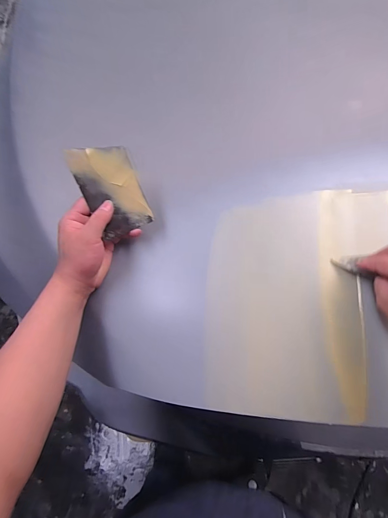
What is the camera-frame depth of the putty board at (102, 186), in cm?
38.0
